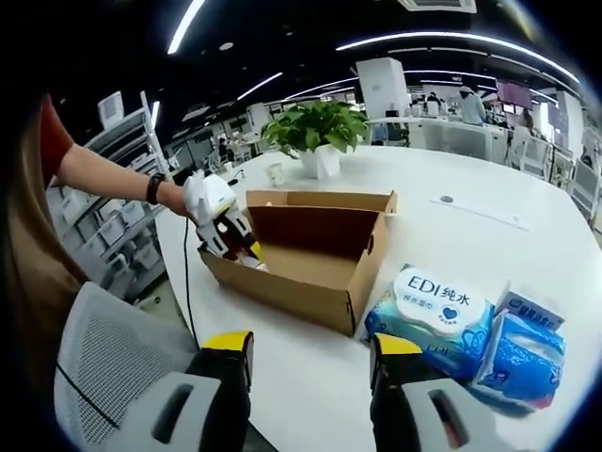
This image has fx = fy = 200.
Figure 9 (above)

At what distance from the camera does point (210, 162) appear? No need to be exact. 475 centimeters.
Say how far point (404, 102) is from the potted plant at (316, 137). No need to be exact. 520 centimeters.
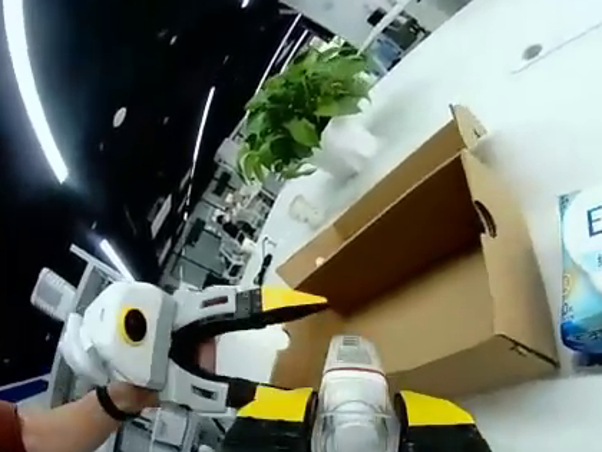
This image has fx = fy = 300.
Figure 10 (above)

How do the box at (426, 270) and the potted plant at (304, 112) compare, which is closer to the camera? The box.
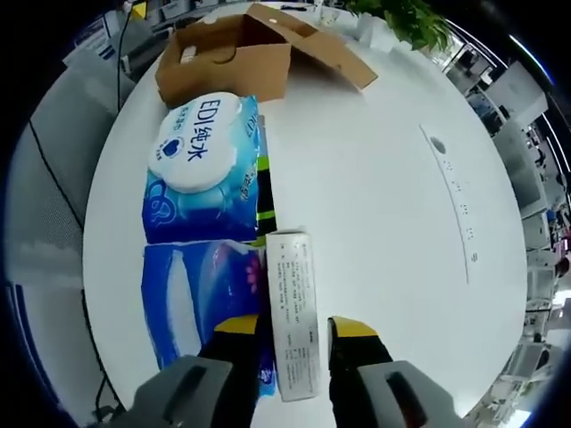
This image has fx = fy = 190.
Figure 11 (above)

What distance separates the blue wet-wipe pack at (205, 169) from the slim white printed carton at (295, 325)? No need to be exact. 11 centimeters.
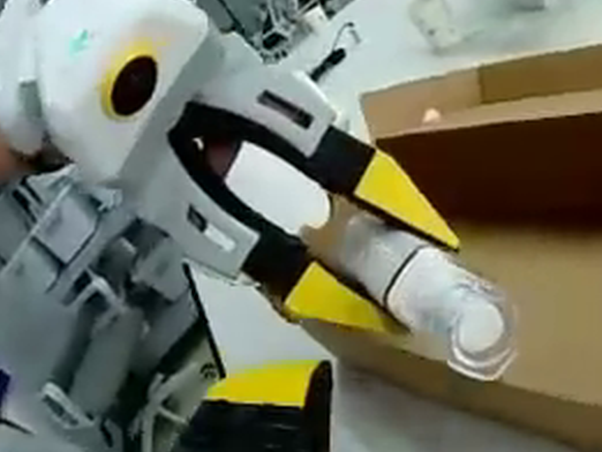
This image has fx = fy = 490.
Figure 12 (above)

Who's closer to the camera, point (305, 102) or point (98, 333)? Point (305, 102).
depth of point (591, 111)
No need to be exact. 22 centimeters.
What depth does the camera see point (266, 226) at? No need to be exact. 21 centimeters.
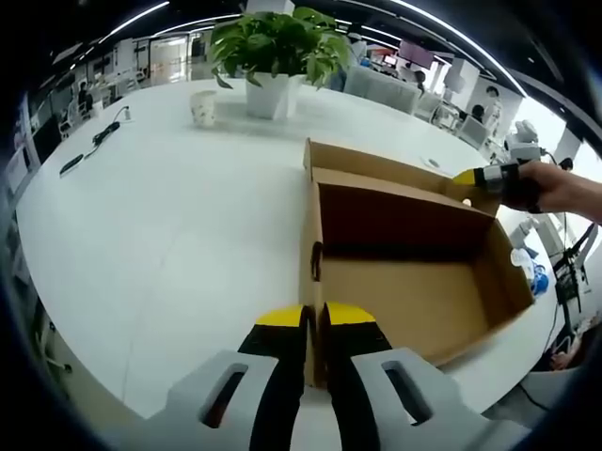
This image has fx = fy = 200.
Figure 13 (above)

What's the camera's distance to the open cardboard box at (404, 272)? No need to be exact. 21 centimeters.
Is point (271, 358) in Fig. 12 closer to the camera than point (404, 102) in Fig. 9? Yes.
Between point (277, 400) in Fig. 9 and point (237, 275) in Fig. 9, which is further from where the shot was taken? Point (237, 275) in Fig. 9.
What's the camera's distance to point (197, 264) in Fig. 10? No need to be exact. 599 centimeters.
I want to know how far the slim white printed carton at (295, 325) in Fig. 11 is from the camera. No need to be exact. 10 centimeters.
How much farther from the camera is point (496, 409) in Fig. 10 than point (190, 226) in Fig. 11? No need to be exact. 4 centimeters.
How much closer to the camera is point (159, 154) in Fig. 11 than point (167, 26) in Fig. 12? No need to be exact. 5 centimeters.
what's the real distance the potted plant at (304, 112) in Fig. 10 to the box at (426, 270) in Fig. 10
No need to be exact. 44 centimeters.
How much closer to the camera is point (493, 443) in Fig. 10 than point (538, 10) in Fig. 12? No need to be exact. 43 centimeters.
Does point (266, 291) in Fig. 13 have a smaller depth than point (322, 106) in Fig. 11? Yes.
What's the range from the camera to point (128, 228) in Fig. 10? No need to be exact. 447 centimeters.
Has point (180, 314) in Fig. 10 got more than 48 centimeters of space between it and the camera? No.
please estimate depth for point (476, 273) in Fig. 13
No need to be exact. 22 centimeters.
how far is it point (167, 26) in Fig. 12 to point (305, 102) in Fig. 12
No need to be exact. 6 centimeters.
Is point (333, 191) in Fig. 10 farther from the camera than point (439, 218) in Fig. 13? Yes.
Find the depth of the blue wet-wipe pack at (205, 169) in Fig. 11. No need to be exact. 11 centimeters.
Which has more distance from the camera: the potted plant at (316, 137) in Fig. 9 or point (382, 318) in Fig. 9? The potted plant at (316, 137) in Fig. 9.
